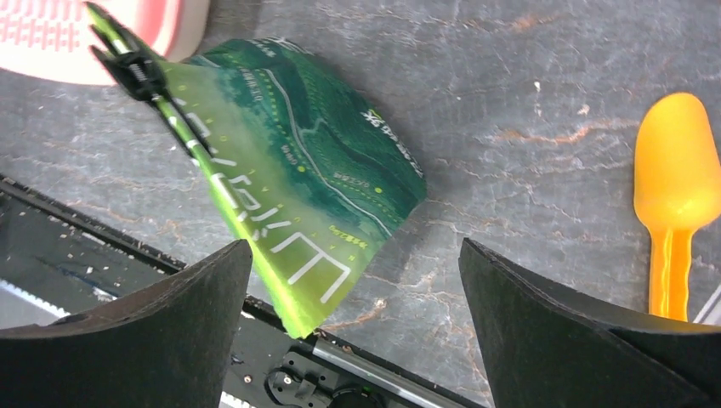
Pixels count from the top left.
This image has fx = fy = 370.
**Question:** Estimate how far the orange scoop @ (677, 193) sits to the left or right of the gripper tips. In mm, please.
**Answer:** Roughly 272 millimetres right.

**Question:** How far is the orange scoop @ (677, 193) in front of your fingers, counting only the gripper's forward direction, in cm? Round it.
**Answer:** Still 12 centimetres.

